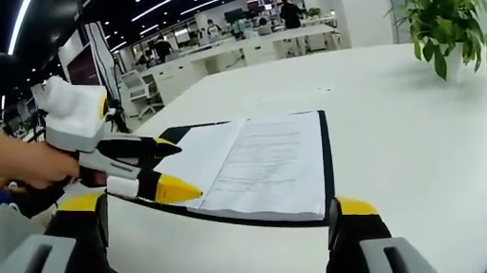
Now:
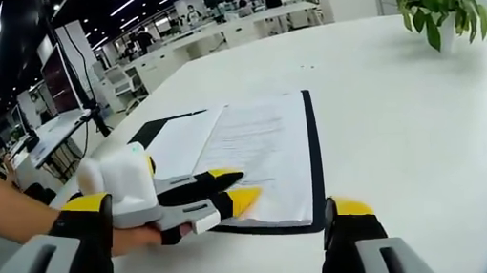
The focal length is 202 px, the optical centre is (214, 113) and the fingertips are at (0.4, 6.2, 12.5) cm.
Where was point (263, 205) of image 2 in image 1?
[283, 200]
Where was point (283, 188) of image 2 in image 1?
[300, 188]
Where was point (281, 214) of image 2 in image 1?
[299, 207]
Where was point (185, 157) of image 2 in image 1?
[211, 159]
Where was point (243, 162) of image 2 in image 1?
[265, 166]
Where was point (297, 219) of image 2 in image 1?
[314, 211]
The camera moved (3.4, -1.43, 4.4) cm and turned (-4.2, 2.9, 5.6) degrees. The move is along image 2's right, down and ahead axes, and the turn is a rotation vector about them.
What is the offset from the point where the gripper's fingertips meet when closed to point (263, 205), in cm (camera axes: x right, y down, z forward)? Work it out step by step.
Match in image 1: (283, 200)
Lens distortion: too large to triangulate
Estimated depth ~ 21.3 cm
Right of the camera ~ 5.7 cm
Down from the camera ~ 10.7 cm
Offset = (right, down, depth) - fingertips = (5.7, 10.7, 21.3) - (0.4, 6.2, 12.5) = (5.3, 4.5, 8.8) cm
Between the fingers? no
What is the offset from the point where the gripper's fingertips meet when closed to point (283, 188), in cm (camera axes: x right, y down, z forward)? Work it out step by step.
Match in image 1: (300, 188)
Lens distortion: too large to triangulate
Estimated depth ~ 22.3 cm
Right of the camera ~ 8.3 cm
Down from the camera ~ 9.1 cm
Offset = (right, down, depth) - fingertips = (8.3, 9.1, 22.3) - (0.4, 6.2, 12.5) = (7.9, 2.9, 9.8) cm
Between the fingers? no
